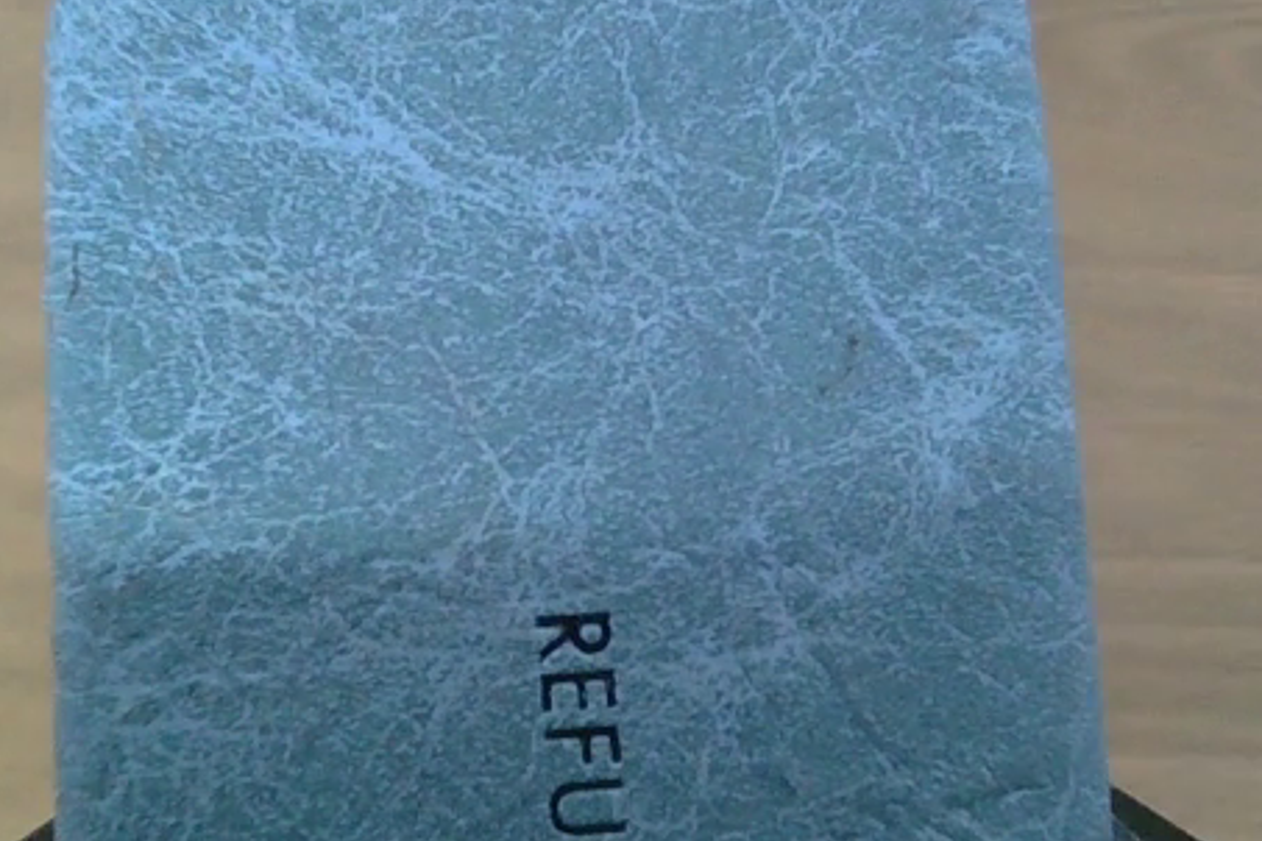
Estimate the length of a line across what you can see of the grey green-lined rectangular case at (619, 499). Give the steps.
Real size ≈ 7.0 cm
Opposite edges: (54, 508), (1079, 493)
Size in the image = √((1079 - 54)² + (508 - 493)²) = 1025 px
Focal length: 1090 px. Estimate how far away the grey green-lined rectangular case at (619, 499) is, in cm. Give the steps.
Distance = focal length · real size / size in the image = 1090 · 7.0 / 1025 = 7.4 cm
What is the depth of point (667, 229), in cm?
7.5
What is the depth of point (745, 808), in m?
0.073
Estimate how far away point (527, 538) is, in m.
0.073
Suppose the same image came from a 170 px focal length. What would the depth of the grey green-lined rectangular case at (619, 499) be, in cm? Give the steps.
Distance = focal length · real size / size in the image = 170 · 7.0 / 1025 = 1.2 cm
